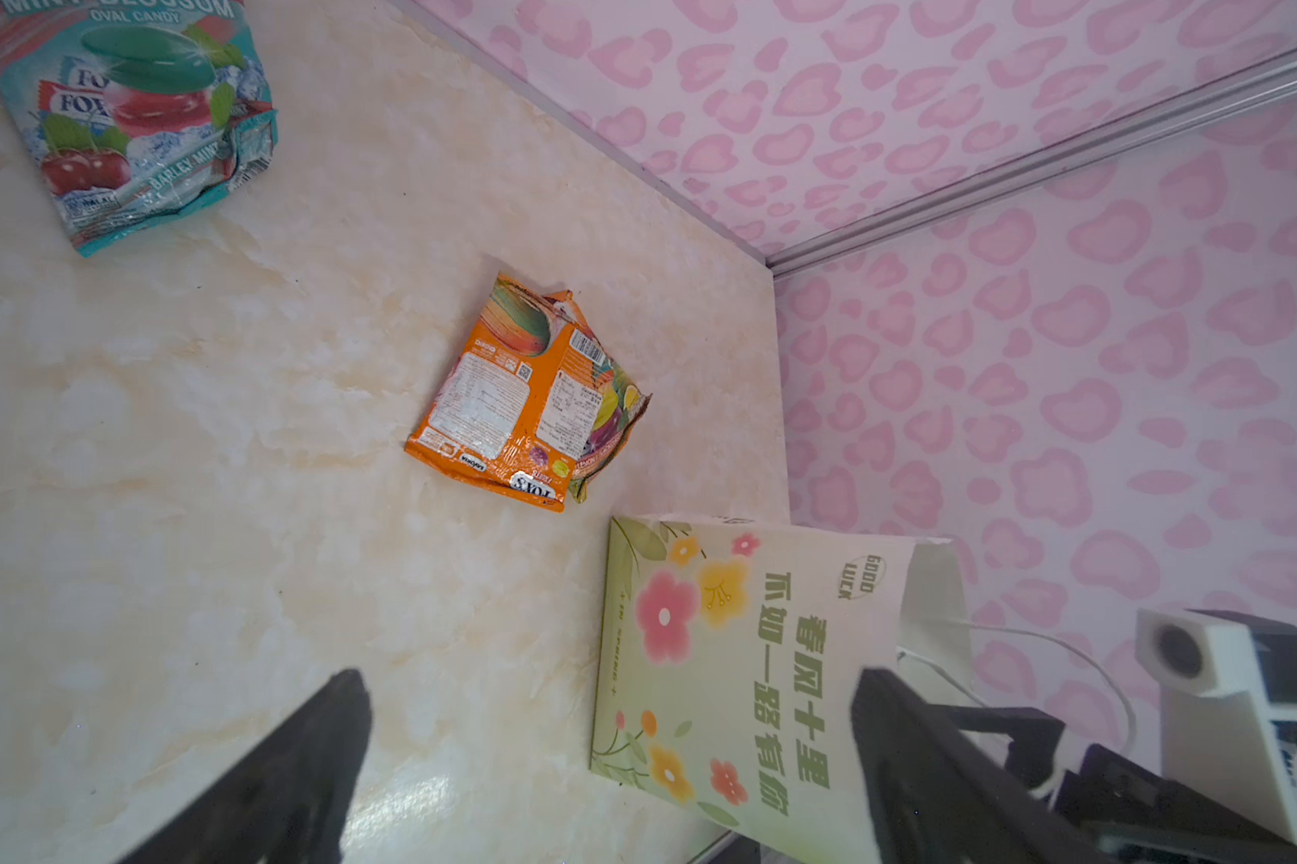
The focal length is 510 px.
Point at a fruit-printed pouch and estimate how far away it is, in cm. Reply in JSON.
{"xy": [538, 407], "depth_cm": 41.4}
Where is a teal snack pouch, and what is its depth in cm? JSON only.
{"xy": [110, 34], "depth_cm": 25.7}
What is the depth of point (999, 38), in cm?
50.8
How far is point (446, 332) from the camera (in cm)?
41.0
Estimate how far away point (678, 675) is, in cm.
39.4
